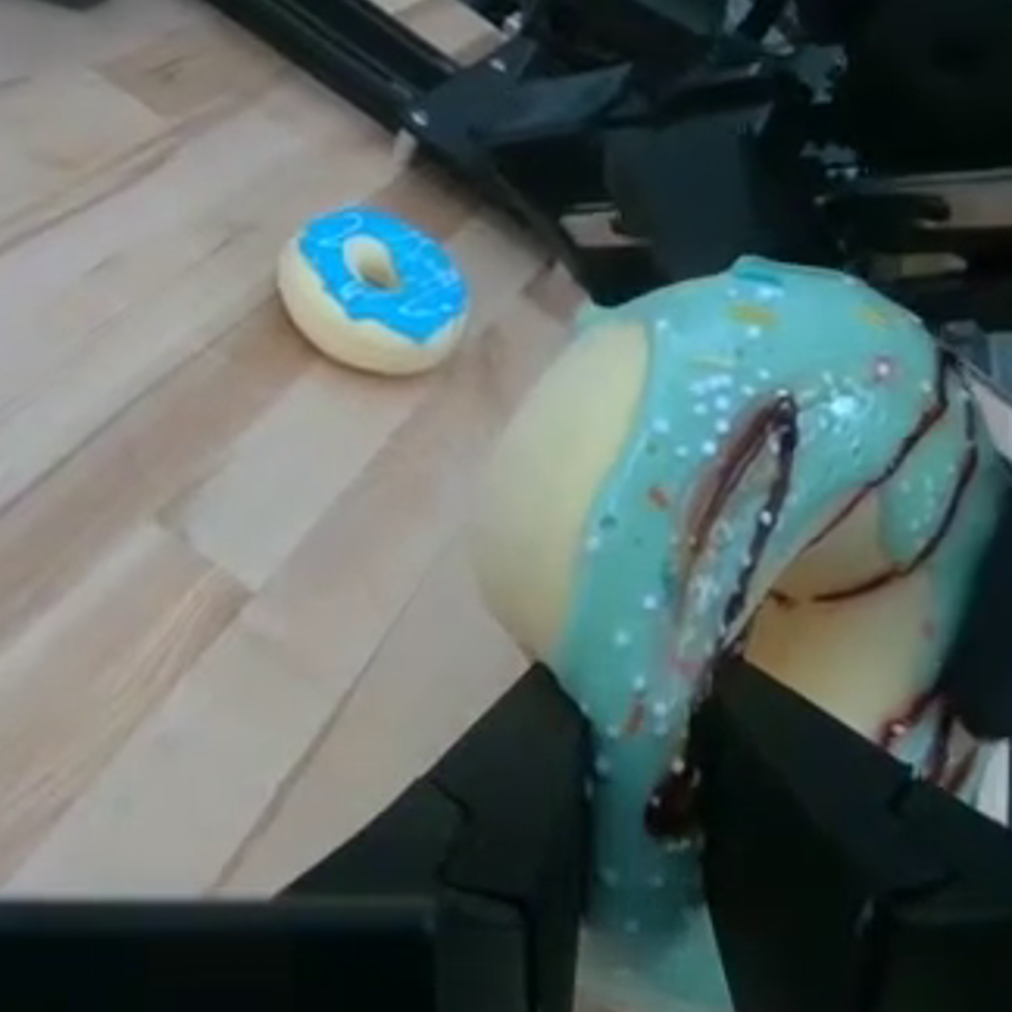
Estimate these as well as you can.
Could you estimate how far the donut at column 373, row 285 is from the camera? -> About 42.6 cm.
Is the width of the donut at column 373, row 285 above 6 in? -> No.
